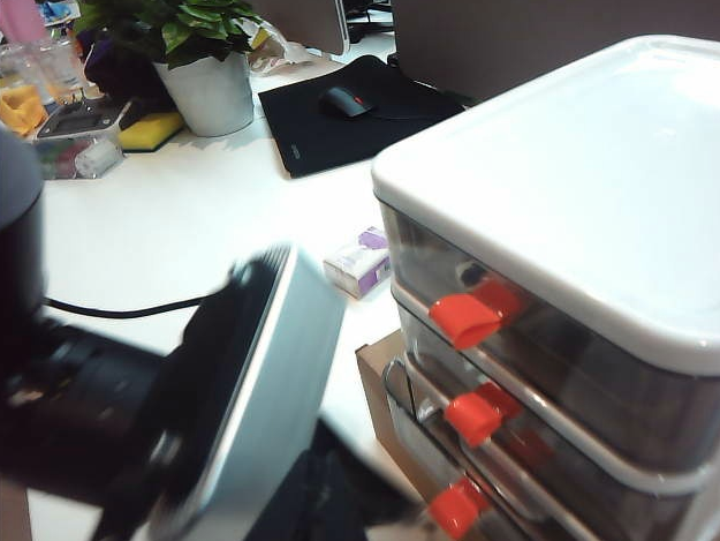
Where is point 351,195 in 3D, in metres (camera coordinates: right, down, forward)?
(-0.011, -0.099, 0.689)

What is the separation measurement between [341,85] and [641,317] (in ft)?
2.990

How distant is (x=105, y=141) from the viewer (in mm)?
916

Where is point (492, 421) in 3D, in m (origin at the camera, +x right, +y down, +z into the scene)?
(0.042, 0.048, 0.168)

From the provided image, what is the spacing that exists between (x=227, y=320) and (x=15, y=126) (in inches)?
48.12

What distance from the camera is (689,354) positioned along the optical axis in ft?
0.362

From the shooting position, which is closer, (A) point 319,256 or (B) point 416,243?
(B) point 416,243

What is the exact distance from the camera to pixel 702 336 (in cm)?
10.9

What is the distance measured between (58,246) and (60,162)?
0.794 ft

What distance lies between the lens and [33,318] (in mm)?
186

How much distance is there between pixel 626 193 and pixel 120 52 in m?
1.044

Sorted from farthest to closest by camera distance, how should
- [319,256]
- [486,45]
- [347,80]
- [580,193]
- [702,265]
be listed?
[347,80], [486,45], [319,256], [580,193], [702,265]

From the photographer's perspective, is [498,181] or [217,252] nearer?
[498,181]

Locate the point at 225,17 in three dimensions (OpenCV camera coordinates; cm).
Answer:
(-20.7, -38.8, 81.4)

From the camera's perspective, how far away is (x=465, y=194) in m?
0.163

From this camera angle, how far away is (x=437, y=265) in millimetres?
169

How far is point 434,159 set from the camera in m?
0.183

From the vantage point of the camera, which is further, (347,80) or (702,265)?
(347,80)

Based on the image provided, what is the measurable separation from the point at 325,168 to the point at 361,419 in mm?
444

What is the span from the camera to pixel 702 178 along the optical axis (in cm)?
15.3

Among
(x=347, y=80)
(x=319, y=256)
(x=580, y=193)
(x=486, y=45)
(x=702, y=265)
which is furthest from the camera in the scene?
(x=347, y=80)

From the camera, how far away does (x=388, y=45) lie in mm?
1201

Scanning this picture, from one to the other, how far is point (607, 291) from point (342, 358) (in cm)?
35.4
